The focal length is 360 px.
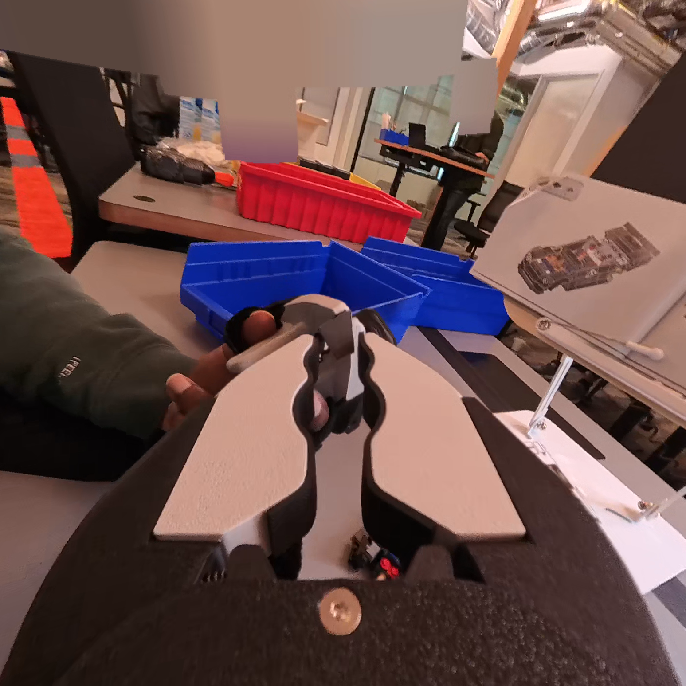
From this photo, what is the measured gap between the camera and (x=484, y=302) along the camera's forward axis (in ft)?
2.278

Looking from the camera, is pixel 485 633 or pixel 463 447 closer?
pixel 485 633

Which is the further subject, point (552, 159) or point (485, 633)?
point (552, 159)

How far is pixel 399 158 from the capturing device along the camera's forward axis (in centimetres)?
351.2

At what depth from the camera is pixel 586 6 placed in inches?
132.59

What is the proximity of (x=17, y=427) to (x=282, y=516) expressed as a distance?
11.67 inches

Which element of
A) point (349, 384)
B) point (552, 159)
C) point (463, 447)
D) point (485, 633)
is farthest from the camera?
point (552, 159)

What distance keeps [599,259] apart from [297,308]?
310 millimetres

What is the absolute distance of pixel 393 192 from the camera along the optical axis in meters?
4.242

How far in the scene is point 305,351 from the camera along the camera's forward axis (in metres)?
0.114

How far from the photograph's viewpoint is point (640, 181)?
345mm

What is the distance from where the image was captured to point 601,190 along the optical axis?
0.344 m

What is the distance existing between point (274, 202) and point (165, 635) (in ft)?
2.631

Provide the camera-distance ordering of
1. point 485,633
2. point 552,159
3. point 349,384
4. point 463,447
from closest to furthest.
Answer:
1. point 485,633
2. point 463,447
3. point 349,384
4. point 552,159

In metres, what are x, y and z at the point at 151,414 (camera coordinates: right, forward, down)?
(-0.145, 0.265, 0.055)

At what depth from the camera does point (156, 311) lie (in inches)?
18.97

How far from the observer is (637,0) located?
3.530 m

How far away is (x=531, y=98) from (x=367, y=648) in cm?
672.1

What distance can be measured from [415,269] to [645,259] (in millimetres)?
553

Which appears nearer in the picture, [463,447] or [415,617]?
[415,617]

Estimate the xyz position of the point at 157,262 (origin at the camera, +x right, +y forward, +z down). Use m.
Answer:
(-0.317, 0.612, -0.135)

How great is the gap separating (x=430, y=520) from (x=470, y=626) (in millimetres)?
19

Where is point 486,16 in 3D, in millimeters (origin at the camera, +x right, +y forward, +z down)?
(1753, 4635, -3994)
